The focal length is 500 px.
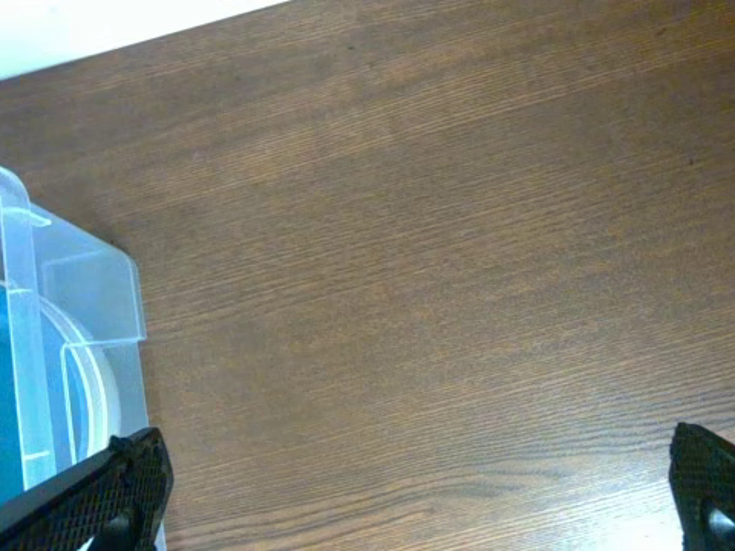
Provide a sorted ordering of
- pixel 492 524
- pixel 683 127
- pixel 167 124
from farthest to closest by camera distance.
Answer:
pixel 167 124 → pixel 683 127 → pixel 492 524

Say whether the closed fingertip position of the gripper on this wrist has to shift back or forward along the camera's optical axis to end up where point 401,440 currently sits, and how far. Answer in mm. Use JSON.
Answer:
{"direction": "forward", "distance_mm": 260}

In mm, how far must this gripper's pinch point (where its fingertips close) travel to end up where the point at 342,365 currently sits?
277

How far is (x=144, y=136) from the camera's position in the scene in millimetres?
417

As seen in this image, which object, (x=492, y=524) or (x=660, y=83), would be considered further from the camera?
(x=660, y=83)

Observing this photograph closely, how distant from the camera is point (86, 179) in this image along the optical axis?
41.7 cm

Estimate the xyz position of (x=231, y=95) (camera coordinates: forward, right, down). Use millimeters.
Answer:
(414, -110, -147)

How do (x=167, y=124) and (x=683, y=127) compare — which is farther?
(x=167, y=124)

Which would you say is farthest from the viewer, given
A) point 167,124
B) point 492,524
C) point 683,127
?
point 167,124

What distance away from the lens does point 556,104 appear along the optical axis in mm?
380

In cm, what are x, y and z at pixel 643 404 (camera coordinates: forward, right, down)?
(33.7, 19.7, 9.2)

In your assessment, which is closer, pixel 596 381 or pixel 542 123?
pixel 596 381

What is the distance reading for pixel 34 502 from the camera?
72mm

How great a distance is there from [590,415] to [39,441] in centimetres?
32.8

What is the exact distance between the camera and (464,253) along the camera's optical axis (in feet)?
1.215

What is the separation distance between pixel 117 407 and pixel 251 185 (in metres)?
0.184

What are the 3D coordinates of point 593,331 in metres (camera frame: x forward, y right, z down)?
(0.350, 0.165, 0.041)

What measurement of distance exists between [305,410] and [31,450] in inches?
6.55

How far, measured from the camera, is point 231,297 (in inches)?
15.23

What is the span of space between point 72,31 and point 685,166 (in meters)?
0.489

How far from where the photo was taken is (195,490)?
0.367 meters

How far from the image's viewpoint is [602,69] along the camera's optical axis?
0.380m

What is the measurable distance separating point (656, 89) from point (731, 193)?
0.099m

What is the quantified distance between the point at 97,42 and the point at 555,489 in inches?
19.60

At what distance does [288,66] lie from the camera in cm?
41.2

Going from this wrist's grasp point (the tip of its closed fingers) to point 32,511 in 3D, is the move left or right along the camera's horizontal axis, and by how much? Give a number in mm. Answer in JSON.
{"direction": "left", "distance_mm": 52}

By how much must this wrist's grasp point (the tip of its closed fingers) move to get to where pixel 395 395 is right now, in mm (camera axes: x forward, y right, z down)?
(266, 14, 53)
